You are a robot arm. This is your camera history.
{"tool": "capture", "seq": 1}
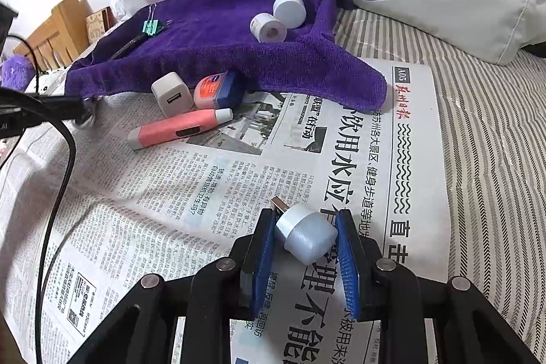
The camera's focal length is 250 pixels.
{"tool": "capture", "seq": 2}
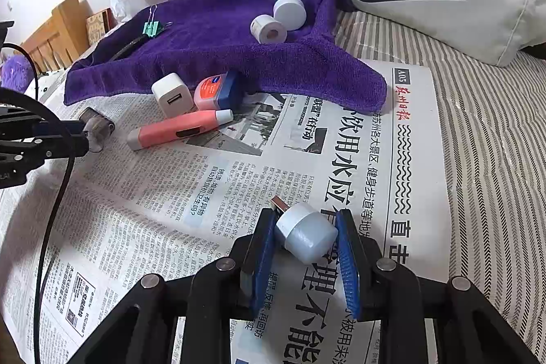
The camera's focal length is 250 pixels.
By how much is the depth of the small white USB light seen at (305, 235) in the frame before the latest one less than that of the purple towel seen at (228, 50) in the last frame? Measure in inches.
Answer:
2.9
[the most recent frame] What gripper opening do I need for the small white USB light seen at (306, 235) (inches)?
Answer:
0.8
